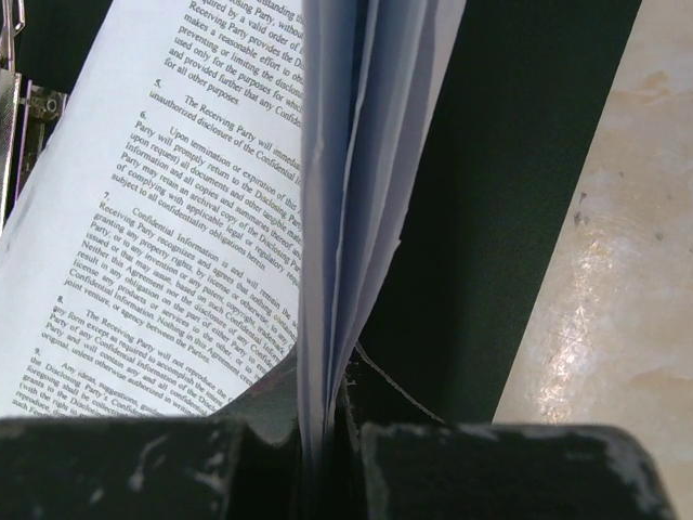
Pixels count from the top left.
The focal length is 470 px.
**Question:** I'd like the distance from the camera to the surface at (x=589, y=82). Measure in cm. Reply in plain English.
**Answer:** Relative to the camera, the surface at (x=589, y=82) sits at a depth of 14.8 cm.

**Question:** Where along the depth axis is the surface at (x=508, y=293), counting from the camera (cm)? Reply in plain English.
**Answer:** The surface at (x=508, y=293) has a depth from the camera of 16.0 cm.

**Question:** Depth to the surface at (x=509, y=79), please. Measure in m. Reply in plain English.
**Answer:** The distance between the lens and the surface at (x=509, y=79) is 0.154 m.

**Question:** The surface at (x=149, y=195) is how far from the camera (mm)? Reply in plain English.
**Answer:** The range from the camera to the surface at (x=149, y=195) is 188 mm.

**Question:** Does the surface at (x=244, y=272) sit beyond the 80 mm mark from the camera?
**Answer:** Yes.

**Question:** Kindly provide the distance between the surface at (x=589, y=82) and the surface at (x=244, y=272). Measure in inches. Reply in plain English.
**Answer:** The estimated distance from the surface at (x=244, y=272) to the surface at (x=589, y=82) is 5.4 in.

